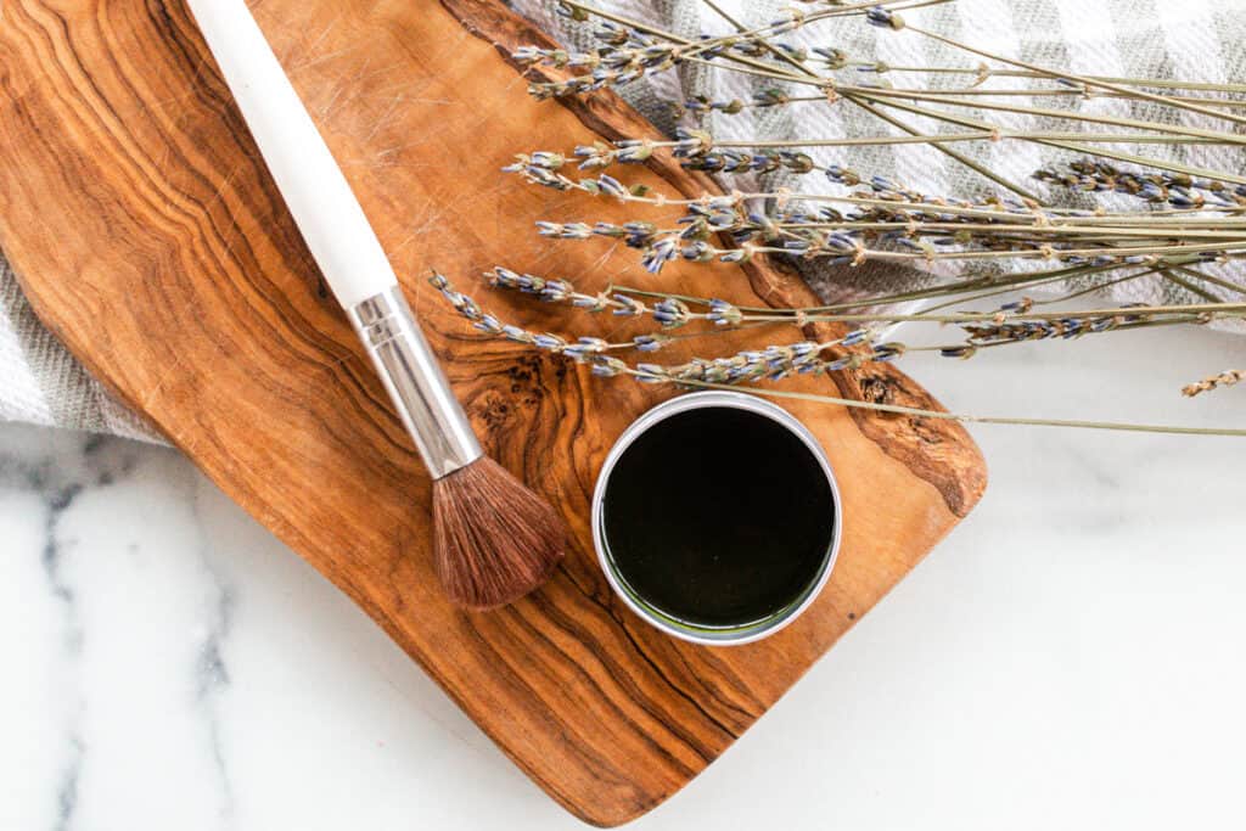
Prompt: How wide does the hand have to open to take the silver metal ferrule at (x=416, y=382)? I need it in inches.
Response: 0.5

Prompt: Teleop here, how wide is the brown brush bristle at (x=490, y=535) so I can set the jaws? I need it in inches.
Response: 1.2

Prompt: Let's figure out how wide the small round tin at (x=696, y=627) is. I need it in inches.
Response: 2.4

